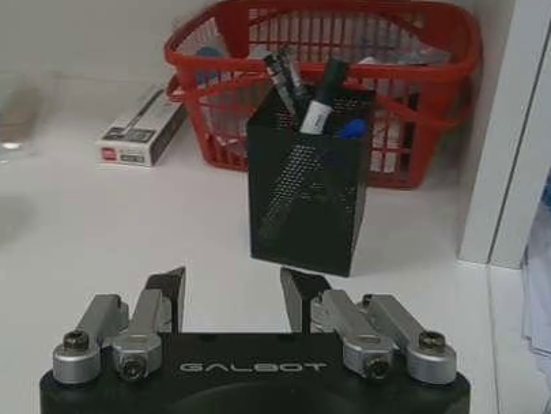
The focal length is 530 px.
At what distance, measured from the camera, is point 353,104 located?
14.79 inches

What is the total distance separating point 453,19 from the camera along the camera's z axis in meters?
0.492

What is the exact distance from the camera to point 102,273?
14.99 inches

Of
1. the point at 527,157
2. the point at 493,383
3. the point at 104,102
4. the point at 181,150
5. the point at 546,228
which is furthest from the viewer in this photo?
the point at 104,102

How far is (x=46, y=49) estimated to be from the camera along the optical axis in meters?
0.657

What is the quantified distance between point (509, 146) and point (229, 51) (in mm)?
316

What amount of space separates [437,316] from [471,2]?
31.6cm

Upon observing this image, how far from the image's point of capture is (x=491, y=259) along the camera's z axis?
38.7cm

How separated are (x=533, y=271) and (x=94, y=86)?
0.525 meters

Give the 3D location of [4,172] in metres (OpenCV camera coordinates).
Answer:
(-0.266, -0.033, 0.492)

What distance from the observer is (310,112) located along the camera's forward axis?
36.1cm

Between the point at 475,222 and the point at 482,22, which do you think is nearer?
the point at 475,222

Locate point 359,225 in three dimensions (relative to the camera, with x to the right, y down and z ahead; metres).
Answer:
(0.061, 0.013, 0.409)

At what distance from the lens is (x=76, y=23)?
625mm

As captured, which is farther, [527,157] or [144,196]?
[144,196]

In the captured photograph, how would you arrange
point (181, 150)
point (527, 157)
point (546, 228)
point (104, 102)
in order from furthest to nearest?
point (104, 102), point (181, 150), point (546, 228), point (527, 157)

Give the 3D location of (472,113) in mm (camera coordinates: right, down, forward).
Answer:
(150, -72, 422)

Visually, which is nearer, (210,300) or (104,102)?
(210,300)

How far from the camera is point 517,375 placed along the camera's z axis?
319 millimetres

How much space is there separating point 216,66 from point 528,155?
22.2 centimetres

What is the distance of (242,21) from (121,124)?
0.168 metres

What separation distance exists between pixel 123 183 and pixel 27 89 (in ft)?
0.831

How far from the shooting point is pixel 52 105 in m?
0.609
